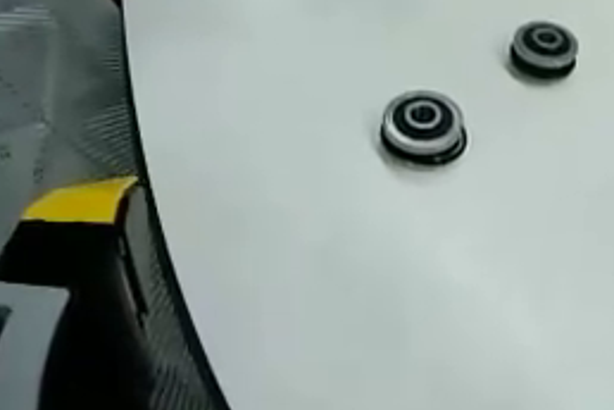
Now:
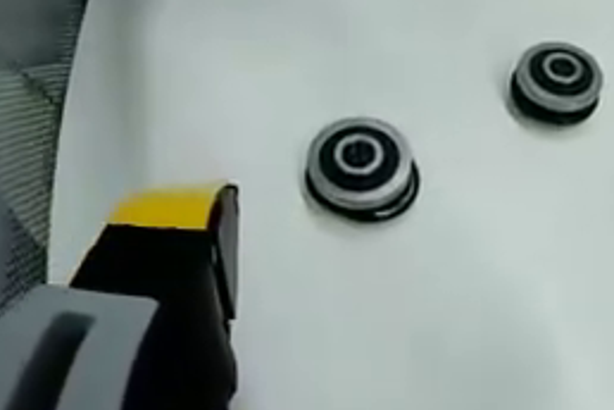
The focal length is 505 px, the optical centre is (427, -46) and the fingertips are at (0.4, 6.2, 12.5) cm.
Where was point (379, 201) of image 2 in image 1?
[442, 147]
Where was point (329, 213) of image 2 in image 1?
[400, 161]
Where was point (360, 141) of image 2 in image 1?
[423, 106]
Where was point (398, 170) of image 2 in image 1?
[453, 123]
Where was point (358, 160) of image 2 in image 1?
[423, 119]
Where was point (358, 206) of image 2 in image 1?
[426, 152]
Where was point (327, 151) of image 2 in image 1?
[399, 114]
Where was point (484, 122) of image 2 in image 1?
[492, 82]
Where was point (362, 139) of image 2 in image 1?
[424, 104]
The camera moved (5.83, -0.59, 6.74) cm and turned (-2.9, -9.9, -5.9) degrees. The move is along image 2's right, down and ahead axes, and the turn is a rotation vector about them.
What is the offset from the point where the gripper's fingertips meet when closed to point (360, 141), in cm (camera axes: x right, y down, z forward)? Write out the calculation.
In image 1: (423, 106)
Lens distortion: small
Corrected for the turn = (423, 106) rotated by (2.9, 9.9, 5.9) degrees = (496, 83)
Disparity in x = 496 - 360 = 136 px
Pixels from centre = 496 - 427 = 69 px
Depth = (focal length * move right - pixels from centre * move ahead) / disparity = (505 * 5.83 - 69 * 6.74) / 136 = (2944.15 - 465.06) / 136 = 2479.09 / 136 = 18.2 cm
Right of the camera ≈ -2.6 cm
Down from the camera ≈ 7.1 cm
Offset = (right, down, depth) - fingertips = (-2.6, 7.1, 18.2) - (0.4, 6.2, 12.5) = (-3.0, 0.9, 5.7) cm
If I closed now, would that point be between the fingertips? no
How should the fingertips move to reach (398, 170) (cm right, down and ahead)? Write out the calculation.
In image 1: (453, 123)
Lens distortion: large, but it has little effect on this depth
Corrected for the turn = (453, 123) rotated by (2.9, 9.9, 5.9) degrees = (524, 105)
Disparity in x = 524 - 398 = 126 px
Pixels from centre = 524 - 427 = 97 px
Depth = (focal length * move right - pixels from centre * move ahead) / disparity = (505 * 5.83 - 97 * 6.74) / 126 = (2944.15 - 653.78) / 126 = 2290.37 / 126 = 18.2 cm
Right of the camera ≈ -1.1 cm
Down from the camera ≈ 8.3 cm
Offset = (right, down, depth) - fingertips = (-1.1, 8.3, 18.2) - (0.4, 6.2, 12.5) = (-1.5, 2.1, 5.7) cm
If I closed now, would that point be between the fingertips? no
